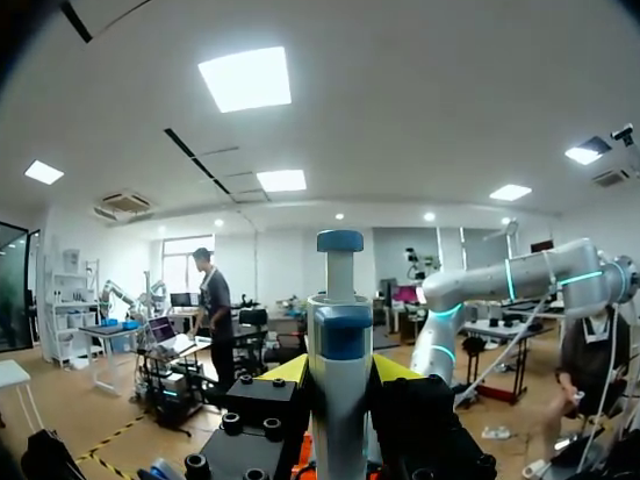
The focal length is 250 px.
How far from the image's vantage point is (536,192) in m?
3.128

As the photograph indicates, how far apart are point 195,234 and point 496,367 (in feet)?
20.589

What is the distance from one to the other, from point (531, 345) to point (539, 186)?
2.726m

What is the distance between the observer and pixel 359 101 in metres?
1.763

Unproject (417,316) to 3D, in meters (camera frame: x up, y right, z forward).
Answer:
(-1.479, 1.899, 4.380)

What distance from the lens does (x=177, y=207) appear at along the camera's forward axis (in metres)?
3.773

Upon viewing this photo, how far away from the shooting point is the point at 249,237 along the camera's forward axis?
5.366m

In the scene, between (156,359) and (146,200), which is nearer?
(156,359)

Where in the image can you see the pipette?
(338, 323)

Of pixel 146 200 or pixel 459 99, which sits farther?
pixel 146 200

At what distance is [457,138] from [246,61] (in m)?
2.098

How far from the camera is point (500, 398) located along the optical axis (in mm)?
1525

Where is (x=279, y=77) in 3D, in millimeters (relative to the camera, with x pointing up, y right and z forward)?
(1113, -293, 1400)

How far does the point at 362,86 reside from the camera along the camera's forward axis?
5.203 ft

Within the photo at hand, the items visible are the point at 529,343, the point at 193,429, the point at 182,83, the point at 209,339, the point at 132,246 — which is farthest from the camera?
the point at 132,246

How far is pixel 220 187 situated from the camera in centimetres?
324.9

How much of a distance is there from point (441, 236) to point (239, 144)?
5.088 meters

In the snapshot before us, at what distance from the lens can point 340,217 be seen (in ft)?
15.698
